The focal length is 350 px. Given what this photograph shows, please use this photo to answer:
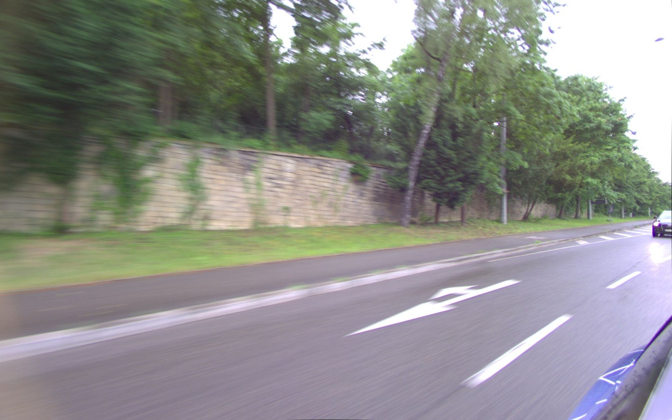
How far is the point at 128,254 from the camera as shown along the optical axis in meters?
8.09

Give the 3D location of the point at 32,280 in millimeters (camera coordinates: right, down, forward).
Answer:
(-4858, 1167, 5639)

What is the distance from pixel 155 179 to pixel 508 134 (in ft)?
77.8

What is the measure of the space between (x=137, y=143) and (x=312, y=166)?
7037 mm

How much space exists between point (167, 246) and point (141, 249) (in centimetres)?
62

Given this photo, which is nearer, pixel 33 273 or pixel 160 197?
pixel 33 273

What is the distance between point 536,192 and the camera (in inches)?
1091

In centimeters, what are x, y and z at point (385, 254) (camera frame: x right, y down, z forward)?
(154, 133, 995)

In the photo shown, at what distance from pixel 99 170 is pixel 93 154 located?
0.48 metres

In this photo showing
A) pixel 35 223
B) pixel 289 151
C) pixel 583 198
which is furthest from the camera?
pixel 583 198

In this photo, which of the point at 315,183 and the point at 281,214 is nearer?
the point at 281,214

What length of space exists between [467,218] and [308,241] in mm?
13627

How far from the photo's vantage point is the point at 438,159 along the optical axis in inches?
728

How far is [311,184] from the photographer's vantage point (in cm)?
1567

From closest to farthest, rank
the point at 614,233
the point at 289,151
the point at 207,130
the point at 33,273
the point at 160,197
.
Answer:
the point at 33,273 < the point at 160,197 < the point at 207,130 < the point at 289,151 < the point at 614,233

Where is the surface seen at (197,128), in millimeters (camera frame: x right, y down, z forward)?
(-5314, -2980, 13833)

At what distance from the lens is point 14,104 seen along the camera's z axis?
6702 mm

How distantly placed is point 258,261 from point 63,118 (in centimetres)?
575

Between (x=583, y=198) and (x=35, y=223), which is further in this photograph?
(x=583, y=198)

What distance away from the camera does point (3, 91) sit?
20.6 ft

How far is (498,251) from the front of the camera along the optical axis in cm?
1131

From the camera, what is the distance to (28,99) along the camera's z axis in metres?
6.68

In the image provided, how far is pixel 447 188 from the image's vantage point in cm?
1693
